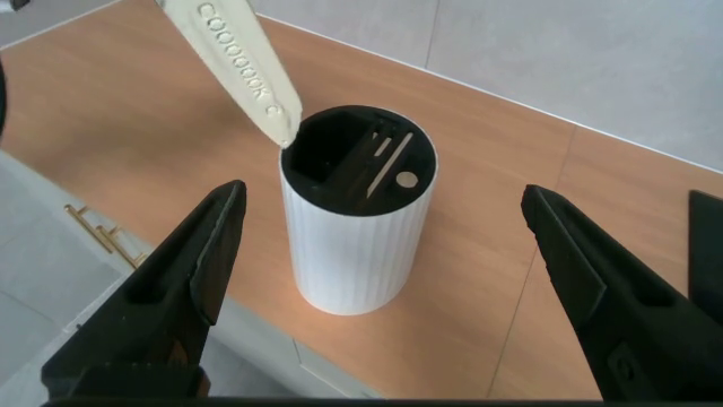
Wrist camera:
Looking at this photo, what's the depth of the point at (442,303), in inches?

about 18.7 in

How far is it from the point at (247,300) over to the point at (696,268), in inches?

about 24.6 in

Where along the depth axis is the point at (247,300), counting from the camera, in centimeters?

about 47.2 cm

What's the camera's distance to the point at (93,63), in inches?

about 33.2 in

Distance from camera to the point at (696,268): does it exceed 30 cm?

yes

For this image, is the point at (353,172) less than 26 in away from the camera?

yes

